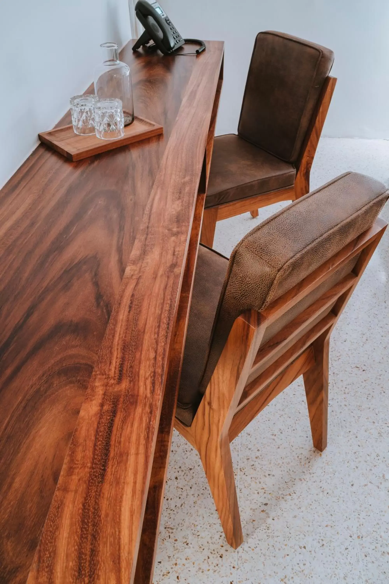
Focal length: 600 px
Q1. What length does the wooden chair seen at column 271, row 131 have (meters)?
A1. Somewhere around 0.77 m.

Q2. What length does the wooden serving tray have (meters)?
A2. Somewhere around 0.30 m.

Q3. Distance of the wooden serving tray from the lens (meters)?
A3. About 1.48 m.

Q4. Which is at a greater distance from the camera, the brown leather seat cushion seen at column 200, row 327 or the wooden chair seen at column 271, row 131?
A4. The wooden chair sits farther back.

